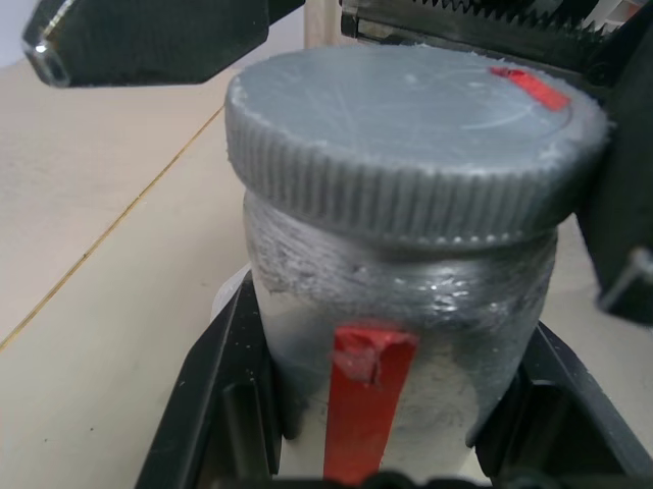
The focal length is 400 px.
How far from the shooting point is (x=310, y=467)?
0.236 feet

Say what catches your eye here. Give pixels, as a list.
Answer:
- small clear red-labelled jar [398, 336]

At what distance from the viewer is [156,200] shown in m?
0.329

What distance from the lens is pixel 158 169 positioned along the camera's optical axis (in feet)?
1.197

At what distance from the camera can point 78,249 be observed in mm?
285

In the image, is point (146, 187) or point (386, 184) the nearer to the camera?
point (386, 184)

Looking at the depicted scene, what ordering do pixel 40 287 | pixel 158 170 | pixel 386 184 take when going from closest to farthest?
pixel 386 184 < pixel 40 287 < pixel 158 170

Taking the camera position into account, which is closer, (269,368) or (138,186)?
(269,368)

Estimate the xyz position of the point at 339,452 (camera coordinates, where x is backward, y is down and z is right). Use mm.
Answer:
(-65, 34, 2)

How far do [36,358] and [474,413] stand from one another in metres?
0.243

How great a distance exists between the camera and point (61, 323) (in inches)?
9.31

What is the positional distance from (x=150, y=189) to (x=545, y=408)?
0.340 metres

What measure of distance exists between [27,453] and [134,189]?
0.215 meters

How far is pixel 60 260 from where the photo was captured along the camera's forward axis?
27.6 centimetres

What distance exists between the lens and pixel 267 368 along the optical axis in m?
0.063

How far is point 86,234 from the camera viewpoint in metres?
0.295

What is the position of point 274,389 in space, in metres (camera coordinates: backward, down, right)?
(-0.066, 0.023, -0.008)

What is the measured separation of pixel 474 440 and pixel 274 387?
3.6cm
